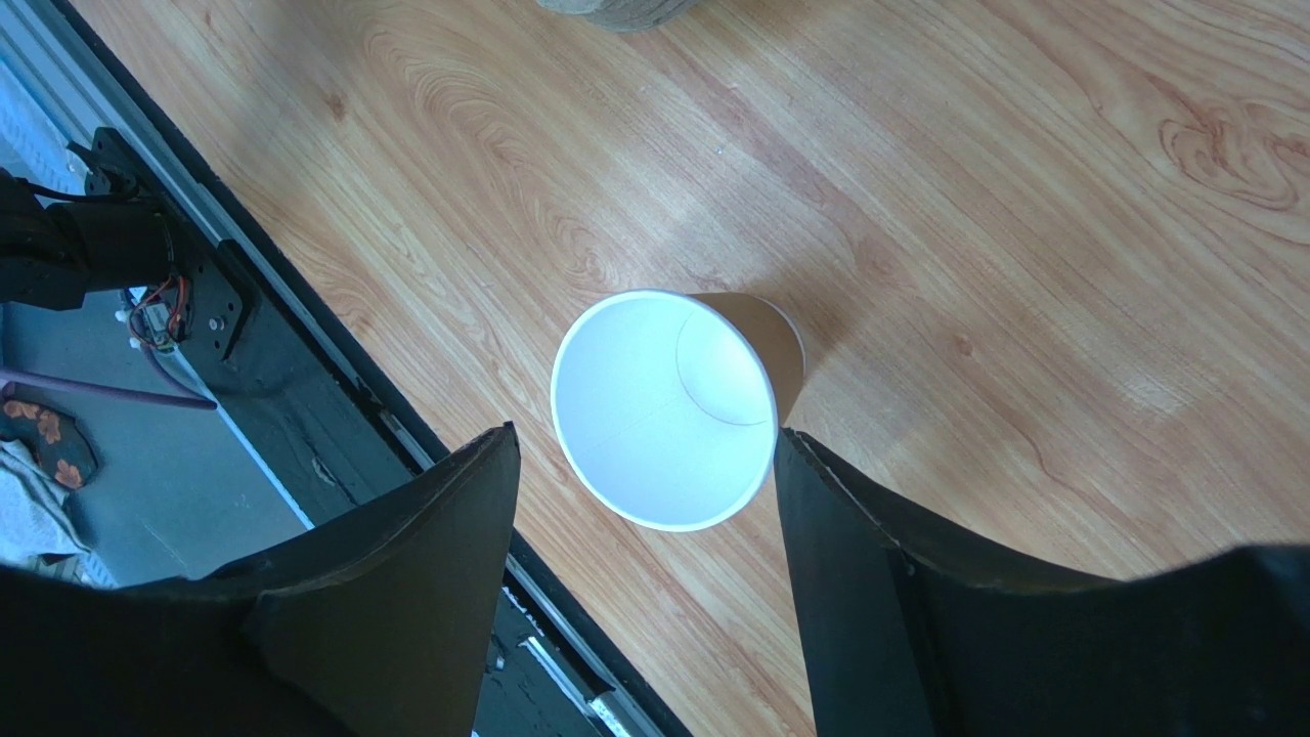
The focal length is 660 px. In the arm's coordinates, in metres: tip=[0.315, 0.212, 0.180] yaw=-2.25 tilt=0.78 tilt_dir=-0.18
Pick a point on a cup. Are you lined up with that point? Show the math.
Cup: pixel (680, 364)
Going straight down, the gripper lands at: (774, 355)
Offset right in the image ≈ -0.062 m
Offset up in the image ≈ -0.019 m
Image right, in the arm's axes = (cos(yaw), sin(yaw)) = (cos(-2.25), sin(-2.25)) = (-0.628, -0.778)
Image up, in the arm's axes = (-sin(yaw), cos(yaw)) = (0.778, -0.628)
Move = offset right * image right + offset up * image up = -0.062 * (-0.628, -0.778) + (-0.019) * (0.778, -0.628) = (0.024, 0.060) m
New position = tip + move = (0.315, 0.212) + (0.024, 0.060) = (0.339, 0.272) m
Distance to move = sqrt(0.024^2 + 0.060^2) = 0.065 m
Lined up (within 0.02 m)? 0.065 >= 0.02, so no
